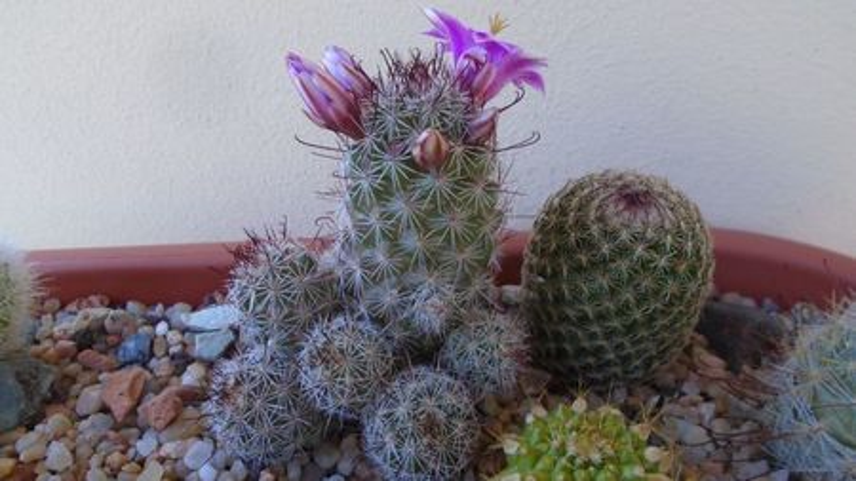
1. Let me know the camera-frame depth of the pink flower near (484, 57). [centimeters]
32.8
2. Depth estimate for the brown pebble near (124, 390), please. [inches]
15.2
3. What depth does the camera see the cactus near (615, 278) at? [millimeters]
359
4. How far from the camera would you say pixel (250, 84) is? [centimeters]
42.8
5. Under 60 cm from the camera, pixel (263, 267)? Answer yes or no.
Yes.
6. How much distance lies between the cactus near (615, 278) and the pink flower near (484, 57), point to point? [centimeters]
7.8
